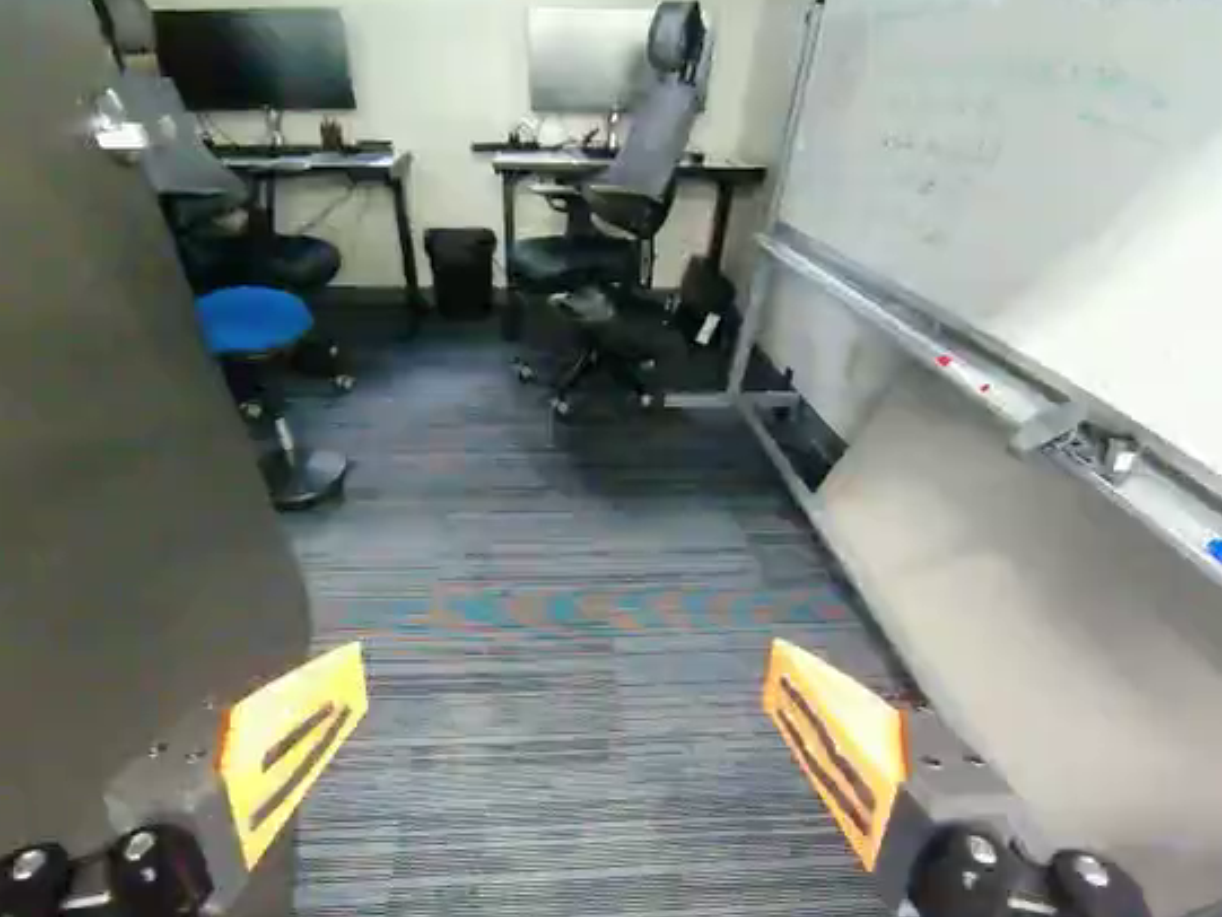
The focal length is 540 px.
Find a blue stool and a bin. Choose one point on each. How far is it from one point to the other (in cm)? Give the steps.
Blue stool: at (254, 328), depth ≈ 133.9 cm
Bin: at (459, 251), depth ≈ 277.6 cm
Difference across the image ≈ 97.3 cm
Depth difference = 277.6 - 133.9 = 143.7 cm
Total distance = √(difference across the image² + depth difference²) = √(97.3² + 143.7²) = 173.5 cm
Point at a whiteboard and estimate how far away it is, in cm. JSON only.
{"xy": [1026, 147], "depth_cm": 83.6}
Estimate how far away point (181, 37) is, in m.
2.184
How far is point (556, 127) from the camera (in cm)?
262.3
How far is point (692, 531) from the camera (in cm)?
162.0
